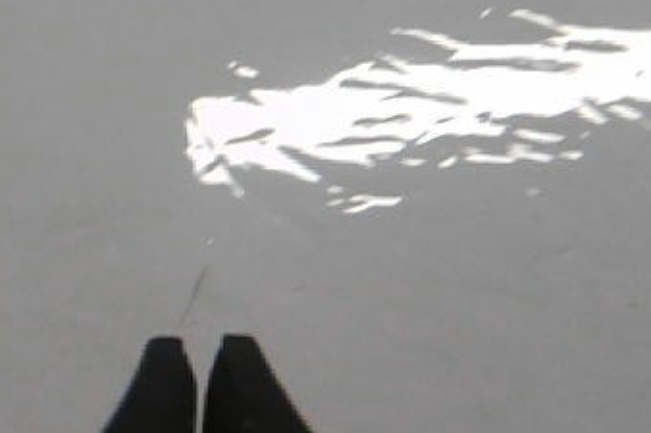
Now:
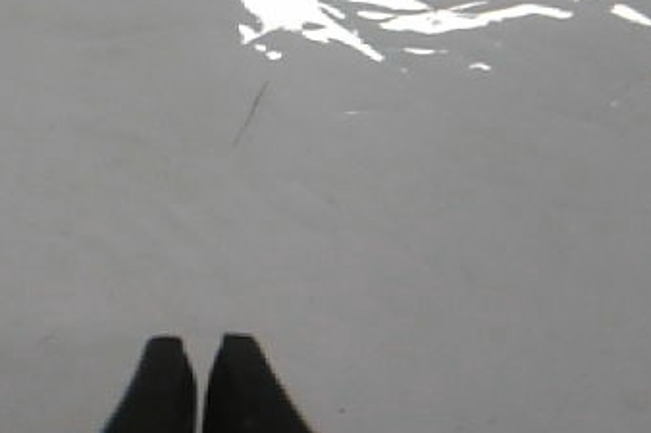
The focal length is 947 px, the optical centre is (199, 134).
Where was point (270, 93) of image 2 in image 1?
[209, 279]
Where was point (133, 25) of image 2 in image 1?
[80, 218]
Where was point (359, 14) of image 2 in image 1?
[287, 197]
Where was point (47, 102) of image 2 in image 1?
[1, 297]
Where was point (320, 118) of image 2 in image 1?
[257, 297]
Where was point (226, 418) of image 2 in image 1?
on the gripper
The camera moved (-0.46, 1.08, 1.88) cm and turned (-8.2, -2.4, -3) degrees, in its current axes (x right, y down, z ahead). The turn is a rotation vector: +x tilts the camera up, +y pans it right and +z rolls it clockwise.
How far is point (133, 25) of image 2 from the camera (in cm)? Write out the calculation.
In image 1: (80, 218)
Lens distortion: small
With the camera's turn undone = (80, 218) rotated by (8.2, 2.4, 3) degrees = (120, 77)
Shift in y = 77 - 25 = 52 px
Pixels from centre = 77 - 134 = -57 px
Depth = (focal length * move down - pixels from centre * move ahead) / shift = (947 * 1.08 - (-57) * 1.88) / 52 = (1022.76 - (-107.16)) / 52 = 1129.92 / 52 = 21.7 cm
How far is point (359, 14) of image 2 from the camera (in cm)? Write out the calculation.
In image 1: (287, 197)
Lens distortion: small
With the camera's turn undone = (287, 197) rotated by (8.2, 2.4, 3) degrees = (327, 67)
Shift in y = 67 - 14 = 53 px
Pixels from centre = 67 - 134 = -67 px
Depth = (focal length * move down - pixels from centre * move ahead) / shift = (947 * 1.08 - (-67) * 1.88) / 53 = (1022.76 - (-125.96)) / 53 = 1148.72 / 53 = 21.7 cm
